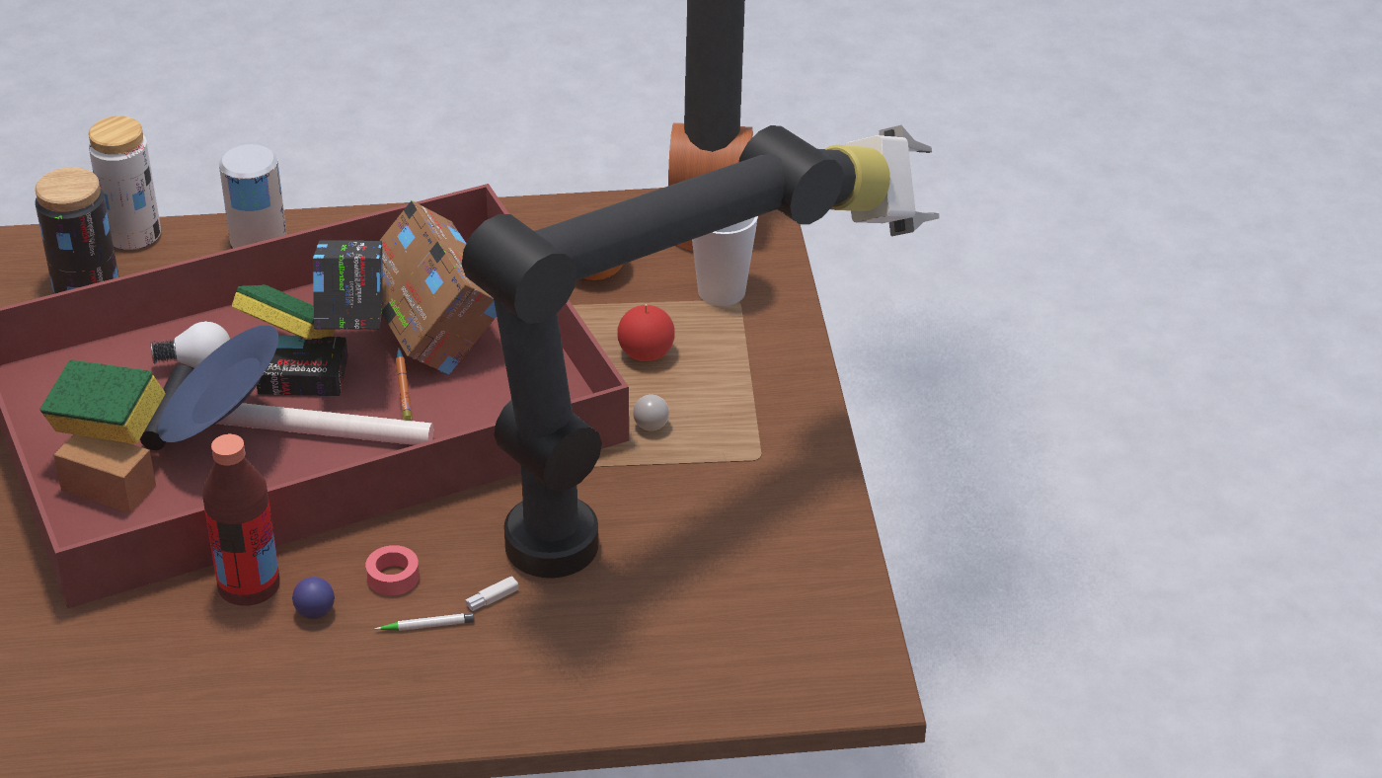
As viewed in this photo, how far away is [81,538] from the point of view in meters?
2.401

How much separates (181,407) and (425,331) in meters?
0.269

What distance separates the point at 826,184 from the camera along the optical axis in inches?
92.03

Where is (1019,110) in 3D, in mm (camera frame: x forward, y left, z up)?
(4586, -631, 536)

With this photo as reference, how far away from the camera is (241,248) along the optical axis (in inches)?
104.53

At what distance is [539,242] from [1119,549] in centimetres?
176.4

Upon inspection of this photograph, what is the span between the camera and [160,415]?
98.70 inches

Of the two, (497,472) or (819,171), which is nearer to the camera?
(819,171)

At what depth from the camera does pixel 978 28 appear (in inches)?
189.46

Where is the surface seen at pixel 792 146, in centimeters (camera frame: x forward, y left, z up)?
(233.2, -9.9, 23.7)

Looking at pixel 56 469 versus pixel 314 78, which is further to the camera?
pixel 314 78

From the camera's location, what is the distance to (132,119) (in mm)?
2715

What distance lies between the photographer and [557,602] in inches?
92.31

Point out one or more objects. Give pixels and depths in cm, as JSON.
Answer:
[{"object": "bottle", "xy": [240, 525], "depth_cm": 226.9}]

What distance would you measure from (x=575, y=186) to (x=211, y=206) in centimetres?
66.1

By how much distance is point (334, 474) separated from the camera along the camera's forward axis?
7.793 ft

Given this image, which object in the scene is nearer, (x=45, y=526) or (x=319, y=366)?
(x=45, y=526)

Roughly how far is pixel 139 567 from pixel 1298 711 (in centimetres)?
179.3
